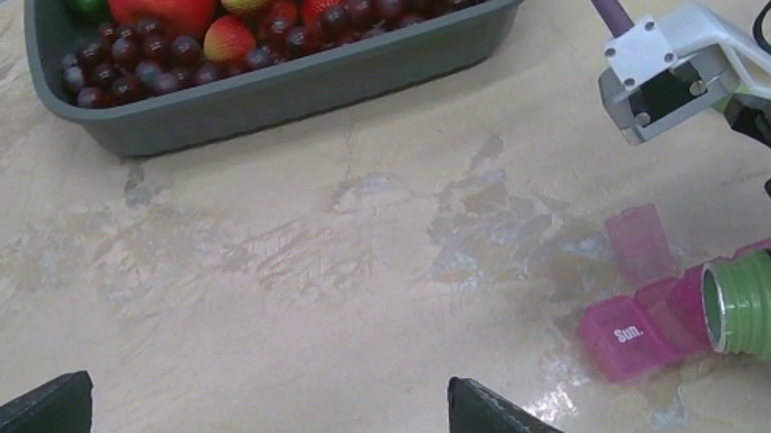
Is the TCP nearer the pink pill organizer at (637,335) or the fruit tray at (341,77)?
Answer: The pink pill organizer
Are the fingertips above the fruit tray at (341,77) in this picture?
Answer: No
